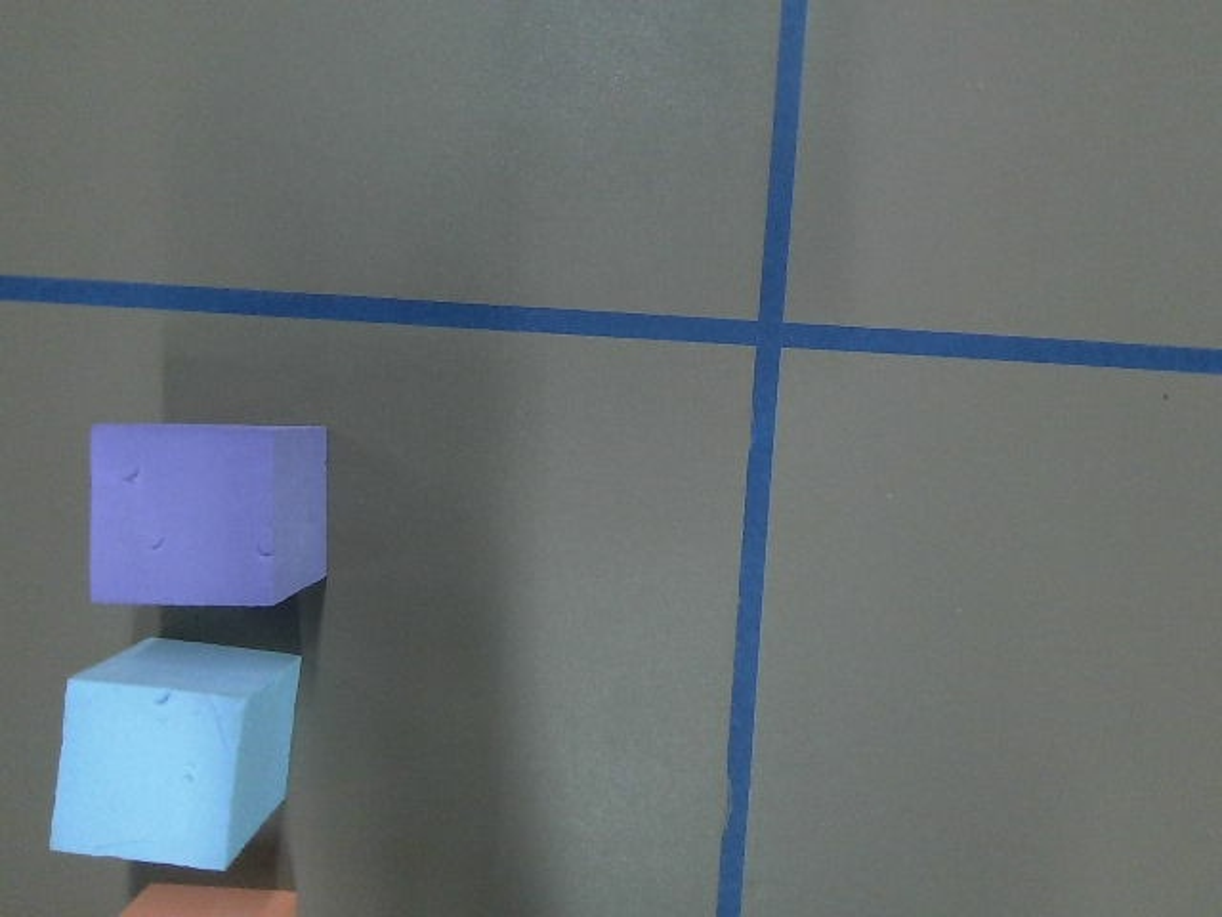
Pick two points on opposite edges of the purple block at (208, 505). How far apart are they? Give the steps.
Real span ≈ 6.1 cm
Edge pixels: (208, 425), (208, 606)
Span in pixels = 606 − 425 = 181 px
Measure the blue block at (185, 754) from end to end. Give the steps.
Real span ≈ 8.2 cm
Edge pixels: (62, 740), (289, 766)
Span in pixels = √((289 − 62)² + (766 − 740)²) = 228 px
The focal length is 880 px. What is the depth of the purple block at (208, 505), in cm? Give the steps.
Distance = focal length × real span / span in pixels = 880 × 6.1 / 181 = 29.7 cm
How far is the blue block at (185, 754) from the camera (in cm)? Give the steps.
Distance = focal length × real span / span in pixels = 880 × 8.2 / 228 = 31.6 cm
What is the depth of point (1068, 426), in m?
0.361
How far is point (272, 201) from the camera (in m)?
0.349
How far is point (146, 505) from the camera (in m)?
0.294
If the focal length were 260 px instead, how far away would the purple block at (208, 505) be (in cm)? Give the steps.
Distance = focal length × real span / span in pixels = 260 × 6.1 / 181 = 8.8 cm
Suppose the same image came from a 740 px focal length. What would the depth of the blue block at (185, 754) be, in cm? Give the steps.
Distance = focal length × real span / span in pixels = 740 × 8.2 / 228 = 26.6 cm
